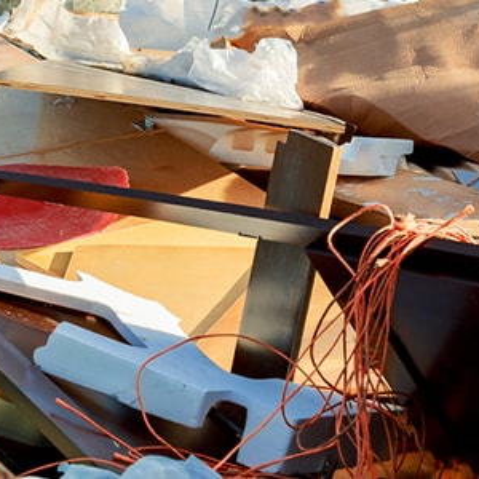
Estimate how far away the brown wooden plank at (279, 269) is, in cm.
195.7
